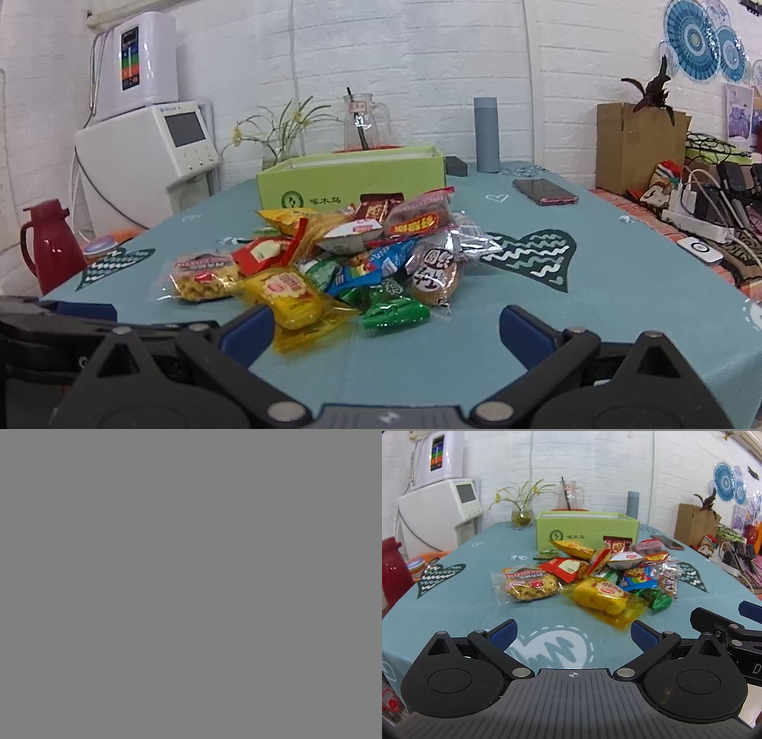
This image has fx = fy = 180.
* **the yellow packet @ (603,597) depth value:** 0.235 metres.
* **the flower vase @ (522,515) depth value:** 0.757 metres.
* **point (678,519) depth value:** 0.945 metres.
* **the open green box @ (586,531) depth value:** 0.458 metres.
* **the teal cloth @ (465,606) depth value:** 0.249 metres.
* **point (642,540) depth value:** 0.635 metres.
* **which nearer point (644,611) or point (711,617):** Point (711,617).
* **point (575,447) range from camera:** 0.734 metres.
